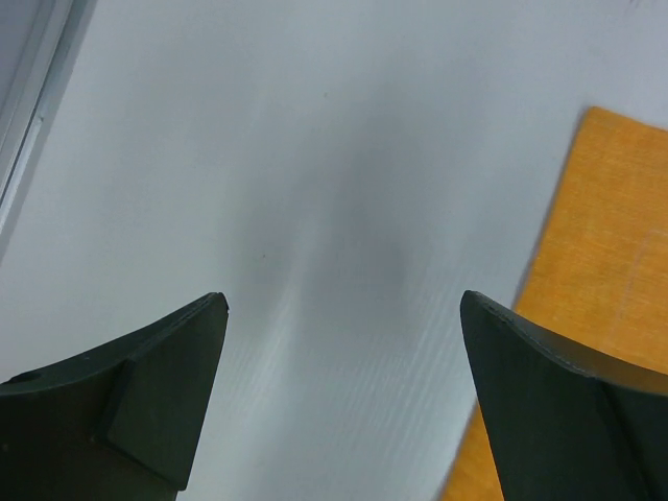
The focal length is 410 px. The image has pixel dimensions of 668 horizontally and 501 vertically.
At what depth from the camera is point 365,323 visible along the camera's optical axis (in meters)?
0.202

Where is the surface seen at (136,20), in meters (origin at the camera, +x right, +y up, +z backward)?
(-0.108, 0.123, -0.215)

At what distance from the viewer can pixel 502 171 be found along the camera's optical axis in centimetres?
19.6

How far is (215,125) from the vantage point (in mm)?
210

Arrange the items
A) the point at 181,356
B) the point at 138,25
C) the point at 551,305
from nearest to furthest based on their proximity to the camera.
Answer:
the point at 181,356
the point at 551,305
the point at 138,25

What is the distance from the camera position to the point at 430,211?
19.9 cm

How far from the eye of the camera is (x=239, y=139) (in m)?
0.209

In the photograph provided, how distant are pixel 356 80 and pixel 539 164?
9.8cm

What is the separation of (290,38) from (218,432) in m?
0.206

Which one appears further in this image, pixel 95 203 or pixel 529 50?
pixel 95 203

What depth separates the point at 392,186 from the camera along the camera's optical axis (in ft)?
0.660

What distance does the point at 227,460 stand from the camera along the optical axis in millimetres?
210

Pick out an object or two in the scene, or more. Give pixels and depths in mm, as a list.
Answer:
- cloth (616, 251): 189 mm

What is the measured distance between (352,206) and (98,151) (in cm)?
14.0

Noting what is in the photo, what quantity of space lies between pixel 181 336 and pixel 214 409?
119 millimetres

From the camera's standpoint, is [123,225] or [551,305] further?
[123,225]

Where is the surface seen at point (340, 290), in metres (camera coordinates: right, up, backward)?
(0.001, -0.020, -0.204)

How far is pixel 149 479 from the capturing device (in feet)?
0.303
